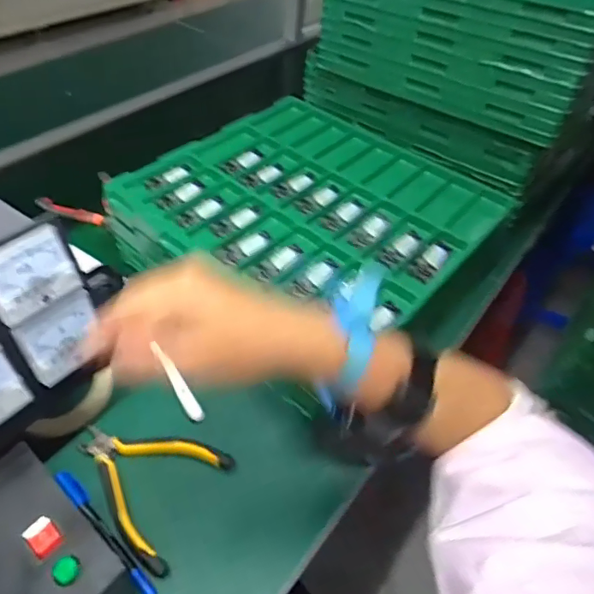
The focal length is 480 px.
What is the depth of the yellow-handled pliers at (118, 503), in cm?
45.2
